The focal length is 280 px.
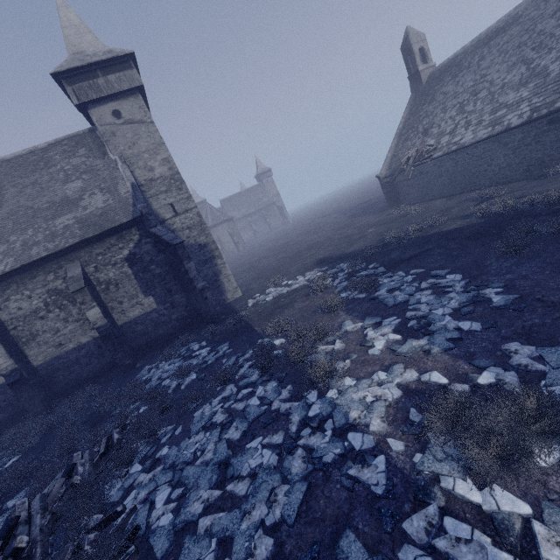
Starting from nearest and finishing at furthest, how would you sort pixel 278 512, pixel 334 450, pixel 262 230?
pixel 278 512 → pixel 334 450 → pixel 262 230

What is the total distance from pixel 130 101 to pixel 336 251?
1541 centimetres

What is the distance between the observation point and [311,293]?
505 inches

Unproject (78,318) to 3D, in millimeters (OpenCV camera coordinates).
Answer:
(-10484, 2024, 14555)

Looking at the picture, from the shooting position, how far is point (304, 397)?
6.36m

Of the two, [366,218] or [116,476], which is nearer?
[116,476]

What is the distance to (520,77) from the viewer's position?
15336 mm

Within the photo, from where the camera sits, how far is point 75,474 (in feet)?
23.1

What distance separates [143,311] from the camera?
15.4 meters

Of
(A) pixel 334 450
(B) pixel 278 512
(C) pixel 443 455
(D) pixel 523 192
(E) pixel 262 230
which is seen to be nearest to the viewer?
(C) pixel 443 455

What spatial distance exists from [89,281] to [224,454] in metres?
12.6

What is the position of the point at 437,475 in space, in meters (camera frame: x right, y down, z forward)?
(2.12, 2.64, 3.78)

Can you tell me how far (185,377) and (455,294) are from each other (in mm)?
9248

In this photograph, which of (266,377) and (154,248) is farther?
(154,248)

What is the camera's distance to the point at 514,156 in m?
15.5

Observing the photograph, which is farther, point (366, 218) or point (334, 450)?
point (366, 218)

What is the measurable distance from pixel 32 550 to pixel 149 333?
35.4ft

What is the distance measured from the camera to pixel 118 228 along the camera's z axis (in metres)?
14.7

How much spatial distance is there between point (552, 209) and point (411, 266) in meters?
5.18

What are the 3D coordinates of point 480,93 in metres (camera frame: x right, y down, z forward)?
(12.61, -11.73, 17.58)

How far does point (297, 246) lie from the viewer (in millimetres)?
29812

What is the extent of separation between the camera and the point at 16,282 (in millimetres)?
13641

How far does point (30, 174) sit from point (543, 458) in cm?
2238
